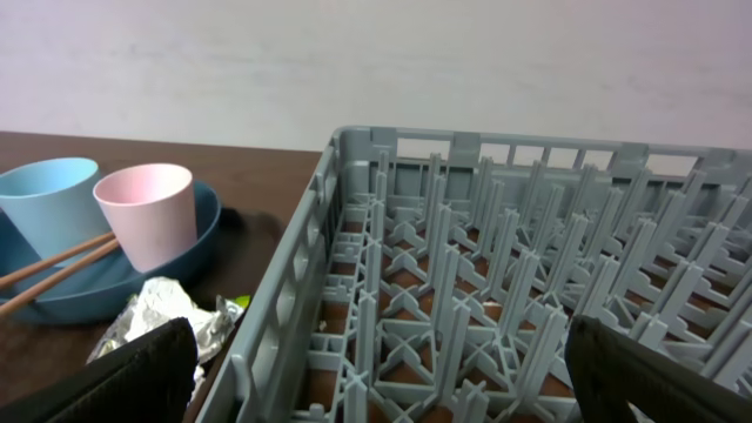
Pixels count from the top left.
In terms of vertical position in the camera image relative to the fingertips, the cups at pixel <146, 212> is further up.
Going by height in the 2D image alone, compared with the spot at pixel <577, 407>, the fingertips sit higher.
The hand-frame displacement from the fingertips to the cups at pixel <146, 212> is 17.9 cm to the left, 5.4 cm down and 19.6 cm forward.
